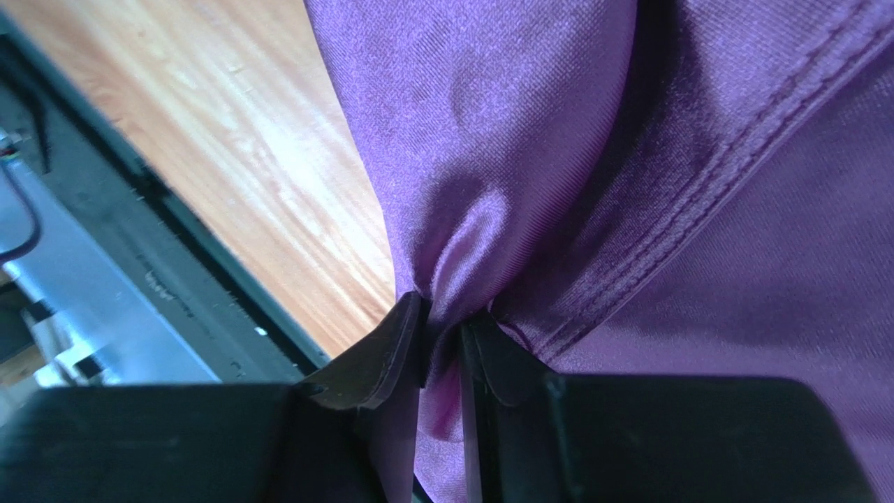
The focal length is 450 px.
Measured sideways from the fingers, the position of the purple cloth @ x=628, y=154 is 1.7 in to the right.
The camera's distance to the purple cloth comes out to 3.9 in.
